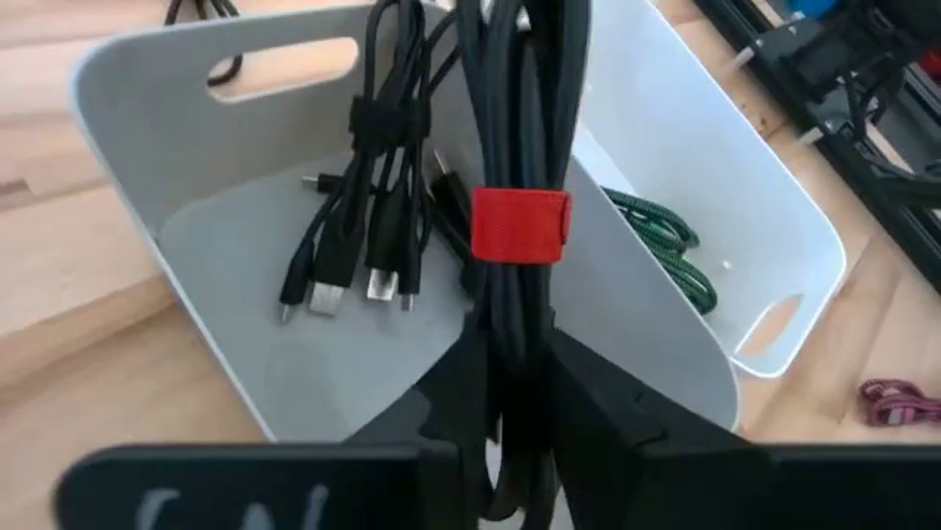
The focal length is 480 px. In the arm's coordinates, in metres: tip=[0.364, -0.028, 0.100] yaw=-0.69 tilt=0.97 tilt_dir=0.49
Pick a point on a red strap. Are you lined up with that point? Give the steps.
Red strap: at (518, 225)
Going straight down, the gripper lands at: (375, 431)
Error right in the image ≈ -0.019 m (as if seen from straight overhead; perspective puts the point's pixel right of the landing spot)
Error up in the image ≈ 0.010 m
Image right, in the arm's axes = (cos(yaw), sin(yaw)) = (cos(-0.69), sin(-0.69)) = (0.771, -0.637)
Image up, in the arm's axes = (-sin(yaw), cos(yaw)) = (0.637, 0.771)
Move = error right × image right + error up × image up = -0.019 × (0.771, -0.637) + 0.010 × (0.637, 0.771) = (-0.008, 0.020) m
Goal = tip + move = (0.364, -0.028) + (-0.008, 0.020) = (0.356, -0.008) m
Length of the move = √((-0.008)² + 0.020²) = 0.022 m
Lined up (within 0.02 m)? 0.022 ≥ 0.02, so no
